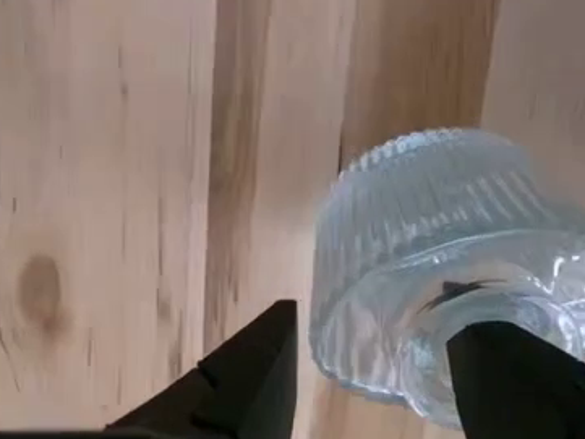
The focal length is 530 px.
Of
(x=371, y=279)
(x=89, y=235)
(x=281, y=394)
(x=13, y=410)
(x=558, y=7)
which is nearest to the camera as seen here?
(x=281, y=394)

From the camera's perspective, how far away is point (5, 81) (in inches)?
7.43

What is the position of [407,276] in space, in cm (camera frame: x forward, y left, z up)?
(10.1, -2.2, -1.1)

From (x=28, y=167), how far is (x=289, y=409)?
15.1 centimetres

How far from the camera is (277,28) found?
17.0 centimetres

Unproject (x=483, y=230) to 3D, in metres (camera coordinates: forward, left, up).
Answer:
(0.096, -0.036, -0.002)

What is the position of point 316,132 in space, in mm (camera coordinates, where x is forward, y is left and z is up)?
(176, -8, 29)

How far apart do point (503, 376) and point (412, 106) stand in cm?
11.3

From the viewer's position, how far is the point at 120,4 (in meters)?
0.176

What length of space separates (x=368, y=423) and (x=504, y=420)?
0.448 feet

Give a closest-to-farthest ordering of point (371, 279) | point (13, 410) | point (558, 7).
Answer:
point (371, 279)
point (558, 7)
point (13, 410)

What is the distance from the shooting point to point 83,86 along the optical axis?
185 mm

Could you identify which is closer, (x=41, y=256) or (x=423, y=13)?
(x=423, y=13)

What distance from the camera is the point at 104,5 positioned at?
17.7 cm

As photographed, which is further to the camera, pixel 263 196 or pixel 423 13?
pixel 263 196

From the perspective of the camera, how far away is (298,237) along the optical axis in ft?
0.612

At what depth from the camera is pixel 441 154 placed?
0.415 ft

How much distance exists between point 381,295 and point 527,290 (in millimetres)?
27

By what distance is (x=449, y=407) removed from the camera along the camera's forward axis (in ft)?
0.330

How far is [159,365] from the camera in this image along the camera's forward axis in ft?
0.684

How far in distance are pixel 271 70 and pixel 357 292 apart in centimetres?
9.6
